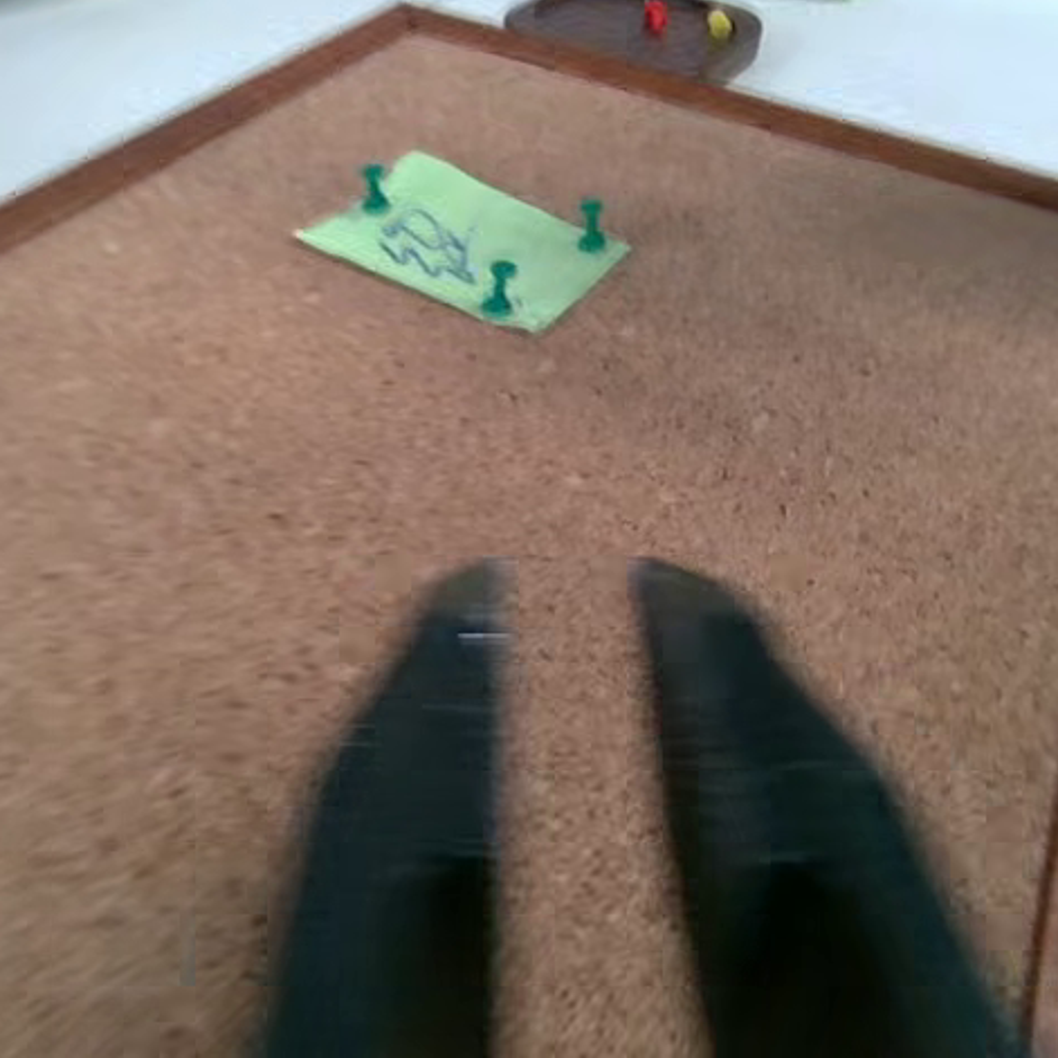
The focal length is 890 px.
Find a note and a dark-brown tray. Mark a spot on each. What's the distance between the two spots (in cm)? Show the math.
Note: at (459, 239), depth ≈ 23.7 cm
Dark-brown tray: at (607, 50), depth ≈ 32.8 cm
Difference in the image plane ≈ 11.3 cm
Depth difference = 32.8 - 23.7 = 9.1 cm
Total distance = √(difference in the image plane² + depth difference²) = √(11.3² + 9.1²) = 14.5 cm
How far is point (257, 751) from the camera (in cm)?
14.0
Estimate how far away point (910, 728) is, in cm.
14.8
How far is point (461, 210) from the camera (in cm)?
24.7
